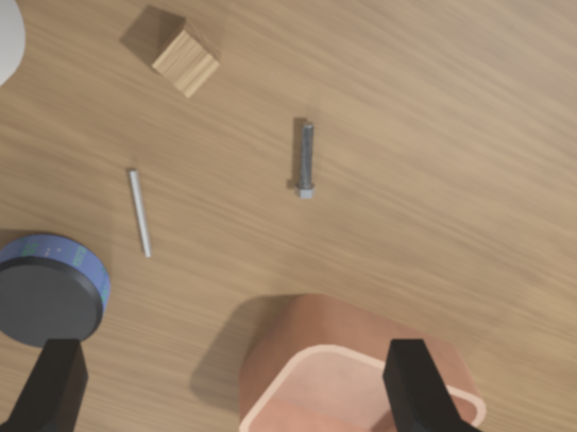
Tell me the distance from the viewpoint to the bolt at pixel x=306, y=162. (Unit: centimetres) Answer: About 35.4 centimetres from the camera.
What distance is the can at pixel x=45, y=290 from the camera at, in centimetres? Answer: The can at pixel x=45, y=290 sits about 35.9 centimetres away.
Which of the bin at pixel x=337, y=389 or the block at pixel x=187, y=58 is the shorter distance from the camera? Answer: the block
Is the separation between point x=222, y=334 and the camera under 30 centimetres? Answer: no
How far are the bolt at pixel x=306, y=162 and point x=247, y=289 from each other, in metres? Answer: I get 0.119 metres.
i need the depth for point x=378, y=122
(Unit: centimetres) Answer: Around 35.5 centimetres.
